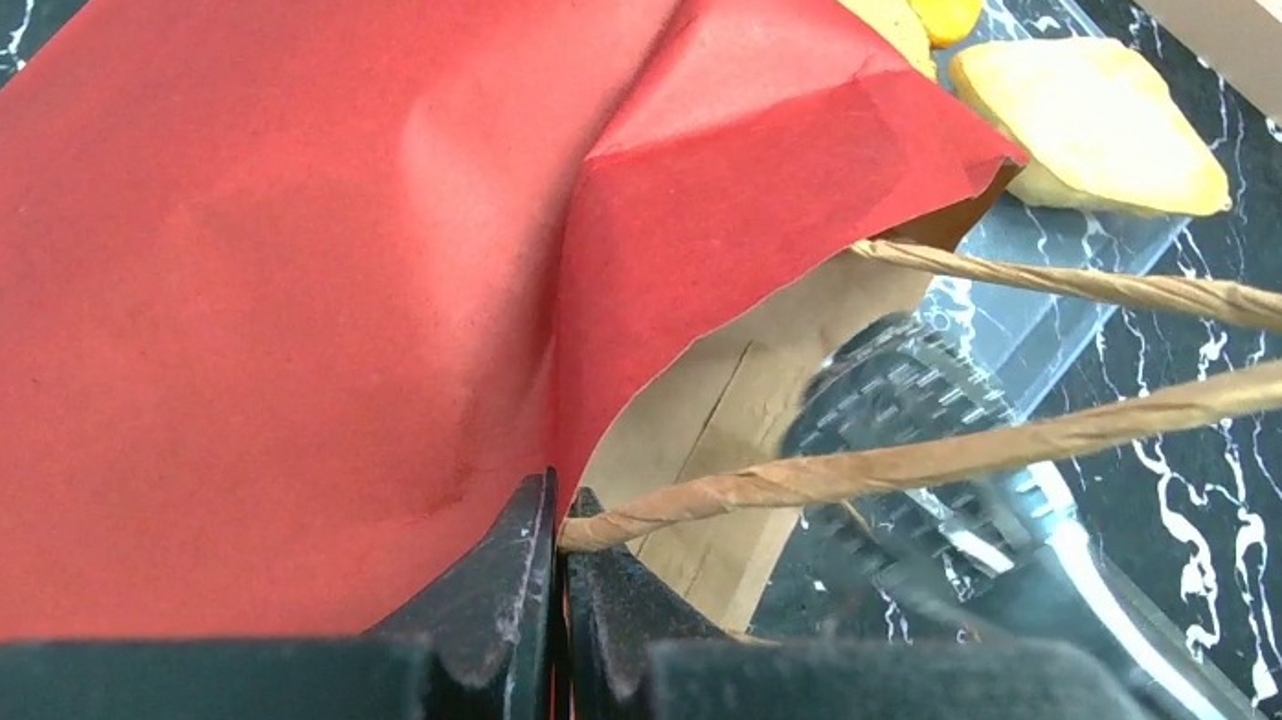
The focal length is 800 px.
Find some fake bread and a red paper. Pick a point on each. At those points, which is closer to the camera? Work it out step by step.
Fake bread: pixel (1069, 96), depth ≈ 37.9 cm
Red paper: pixel (371, 191), depth ≈ 15.4 cm
Compare the depths: 15.4 < 37.9
Closer to the camera: red paper
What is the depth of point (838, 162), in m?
0.137
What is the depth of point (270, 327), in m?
0.158
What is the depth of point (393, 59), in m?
0.163
